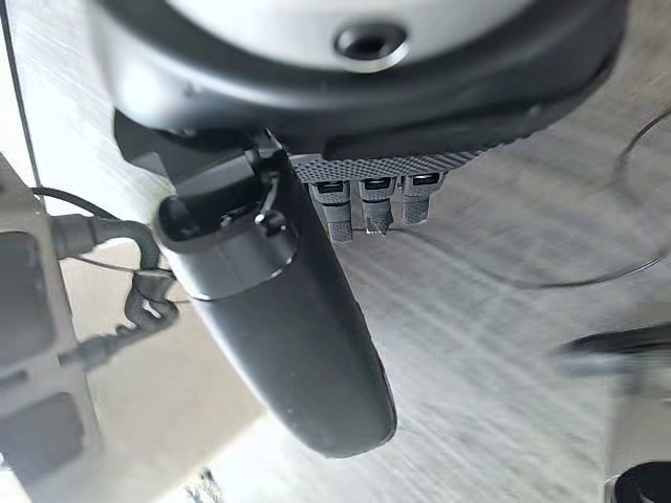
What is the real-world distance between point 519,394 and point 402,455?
32.1cm

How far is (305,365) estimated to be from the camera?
7.5 cm

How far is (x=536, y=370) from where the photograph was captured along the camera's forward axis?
0.572 m

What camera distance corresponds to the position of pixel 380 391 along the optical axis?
89mm

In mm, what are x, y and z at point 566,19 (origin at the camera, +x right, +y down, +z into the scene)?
(37, -39, 50)

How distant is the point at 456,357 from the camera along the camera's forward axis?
2.113ft

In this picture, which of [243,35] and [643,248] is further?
[643,248]

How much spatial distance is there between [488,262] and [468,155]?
1.866 ft

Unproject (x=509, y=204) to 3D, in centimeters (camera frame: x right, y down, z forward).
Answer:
(29.9, -9.8, 54.3)

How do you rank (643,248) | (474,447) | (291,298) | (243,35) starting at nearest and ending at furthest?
1. (243,35)
2. (291,298)
3. (643,248)
4. (474,447)

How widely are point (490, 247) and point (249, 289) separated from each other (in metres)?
0.591

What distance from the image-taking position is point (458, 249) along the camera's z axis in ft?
1.977

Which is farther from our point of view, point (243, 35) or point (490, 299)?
point (490, 299)

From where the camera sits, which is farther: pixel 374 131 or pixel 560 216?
pixel 560 216

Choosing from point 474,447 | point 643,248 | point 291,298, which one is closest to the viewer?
point 291,298

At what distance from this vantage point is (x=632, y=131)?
17.33 inches

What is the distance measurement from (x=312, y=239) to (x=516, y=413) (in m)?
0.702

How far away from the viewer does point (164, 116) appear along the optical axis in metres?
0.054

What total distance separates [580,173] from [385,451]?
0.710 meters

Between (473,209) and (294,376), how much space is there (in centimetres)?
57.6

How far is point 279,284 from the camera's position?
63mm

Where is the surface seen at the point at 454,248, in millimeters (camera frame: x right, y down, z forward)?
(230, -25, 607)

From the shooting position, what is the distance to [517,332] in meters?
0.577
